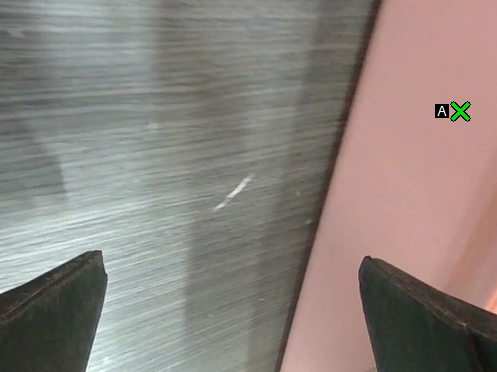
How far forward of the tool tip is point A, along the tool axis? about 1.9 in
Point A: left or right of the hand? right
